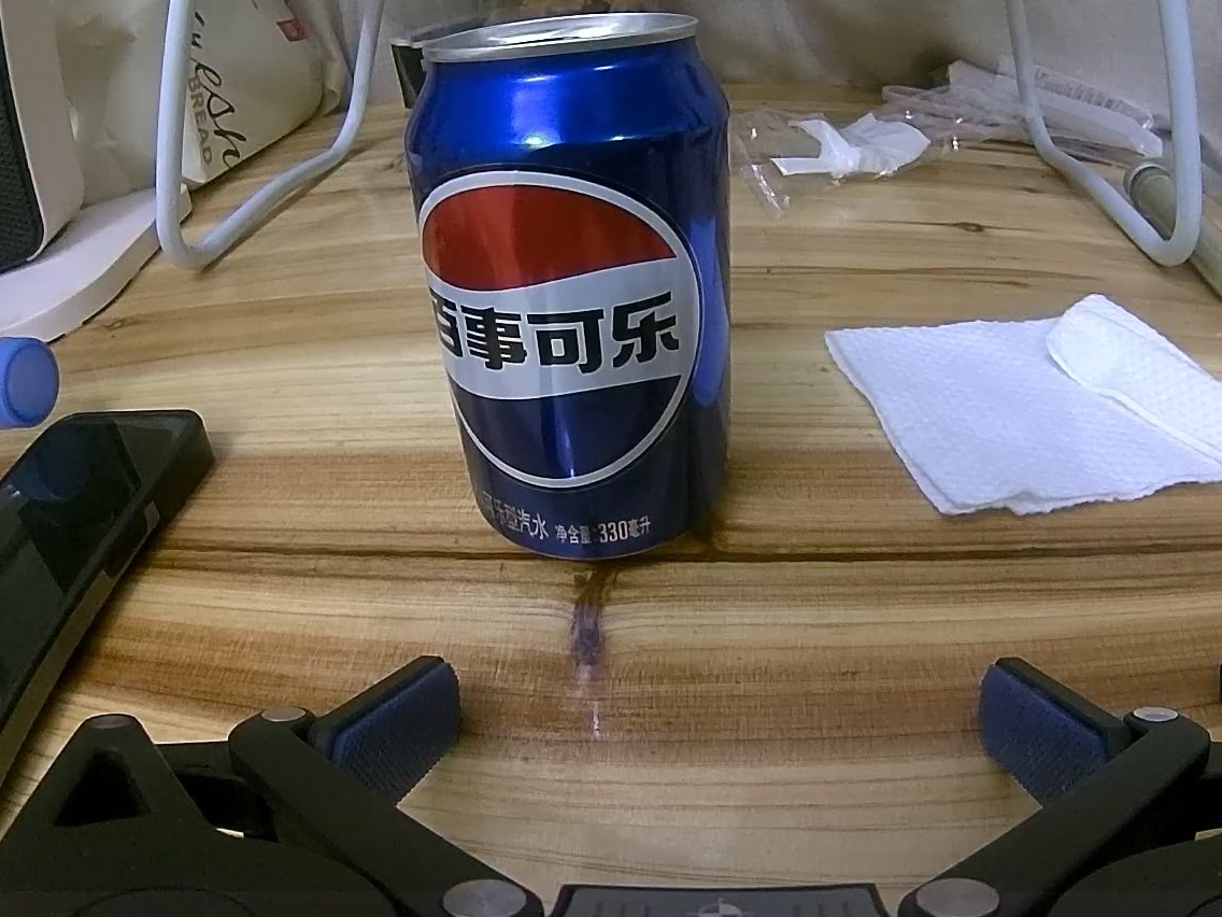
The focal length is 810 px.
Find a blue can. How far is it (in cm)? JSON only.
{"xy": [567, 146], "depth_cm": 12.4}
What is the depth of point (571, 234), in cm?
13.2
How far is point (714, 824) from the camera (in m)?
0.133
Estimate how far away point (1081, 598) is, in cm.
17.4
